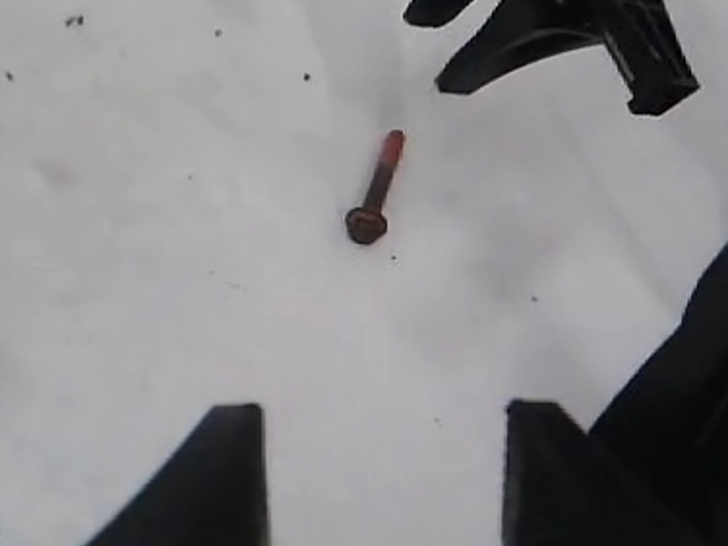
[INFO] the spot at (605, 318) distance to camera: 53 cm
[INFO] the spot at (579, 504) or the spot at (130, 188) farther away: the spot at (130, 188)
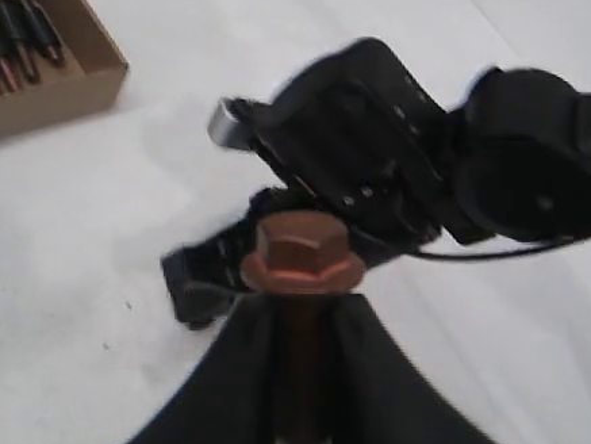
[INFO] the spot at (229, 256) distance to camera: 38 cm
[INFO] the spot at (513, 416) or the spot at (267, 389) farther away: the spot at (513, 416)
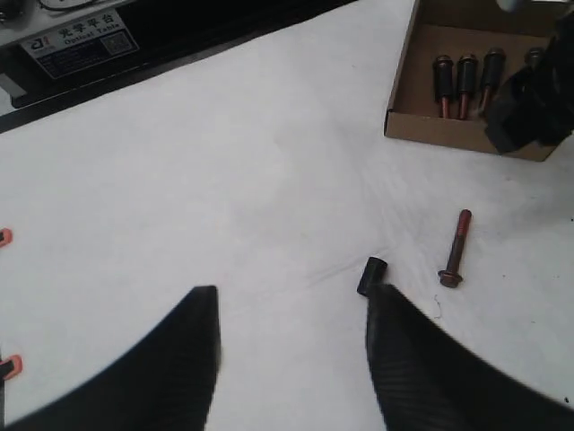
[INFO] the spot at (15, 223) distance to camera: 49 cm
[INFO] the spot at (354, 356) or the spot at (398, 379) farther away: the spot at (354, 356)
